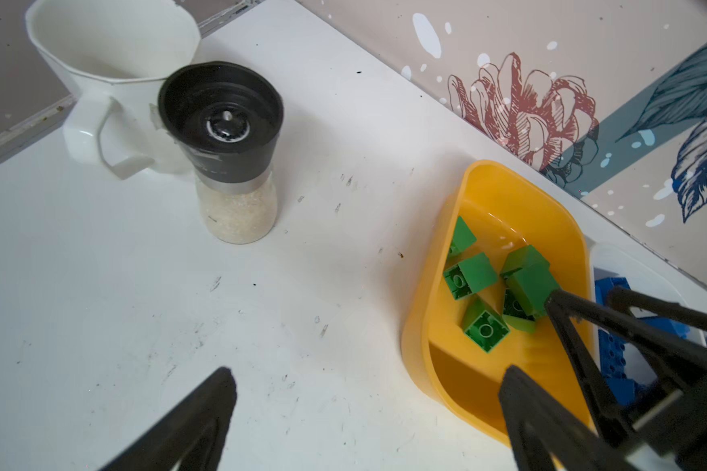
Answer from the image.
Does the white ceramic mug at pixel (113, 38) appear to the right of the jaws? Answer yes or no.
No
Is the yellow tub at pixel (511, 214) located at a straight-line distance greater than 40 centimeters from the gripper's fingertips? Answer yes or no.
No
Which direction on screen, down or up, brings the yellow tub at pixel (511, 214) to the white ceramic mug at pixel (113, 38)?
up
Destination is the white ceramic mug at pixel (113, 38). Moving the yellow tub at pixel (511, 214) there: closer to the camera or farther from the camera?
closer
